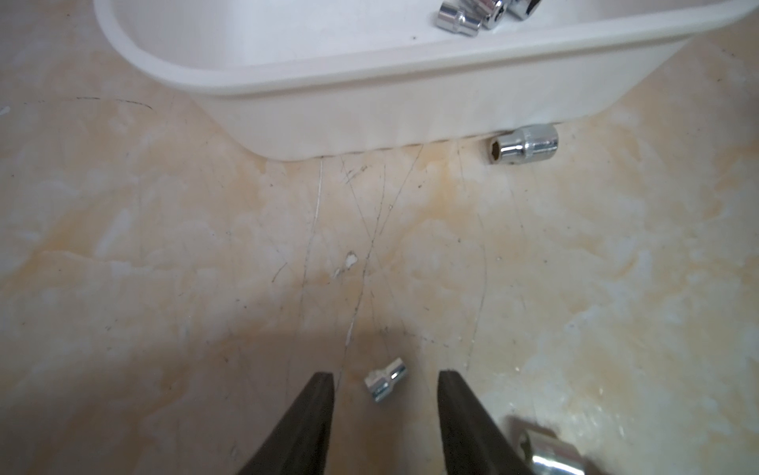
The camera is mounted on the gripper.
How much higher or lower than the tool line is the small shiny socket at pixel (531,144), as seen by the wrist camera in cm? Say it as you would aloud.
up: seven centimetres

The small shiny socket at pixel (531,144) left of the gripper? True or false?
false

